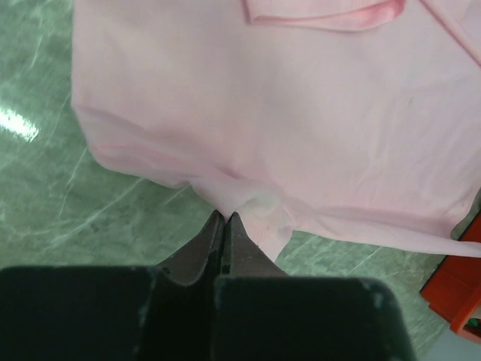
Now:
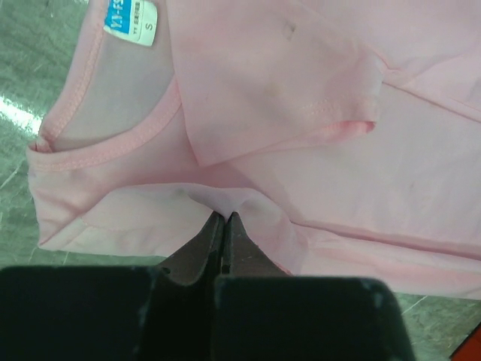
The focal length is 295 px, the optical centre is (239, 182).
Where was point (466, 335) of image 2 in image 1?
[434, 269]
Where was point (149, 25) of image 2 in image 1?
out of view
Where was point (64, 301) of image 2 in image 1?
on the gripper
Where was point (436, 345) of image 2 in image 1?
[411, 277]
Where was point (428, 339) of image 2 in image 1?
[405, 270]
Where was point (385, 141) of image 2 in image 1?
[399, 47]
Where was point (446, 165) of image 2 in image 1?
[439, 85]
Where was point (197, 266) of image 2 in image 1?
on the gripper
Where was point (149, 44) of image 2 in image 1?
out of view
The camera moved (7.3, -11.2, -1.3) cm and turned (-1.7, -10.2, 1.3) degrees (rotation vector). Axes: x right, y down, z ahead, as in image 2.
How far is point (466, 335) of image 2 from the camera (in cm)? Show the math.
Same point in image 1: (434, 269)
Lens distortion: small
Without the rotation = (434, 269) rotated by (1.7, 10.2, -1.3) degrees = (520, 266)
Disparity in y = 266 − 335 = -69 px
Pixels from centre = 266 − 182 = 84 px
Depth = (focal length × move down − pixels from centre × move ahead) / disparity = (295 × (-11.2) − 84 × (-1.3)) / (-69) = (-3304 − (-109.2)) / (-69) = -3194.8 / (-69) = 46.3 cm
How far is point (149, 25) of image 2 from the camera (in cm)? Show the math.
Same point in image 1: out of view, so can't triangulate
Depth by eye ≈ 18.2 cm
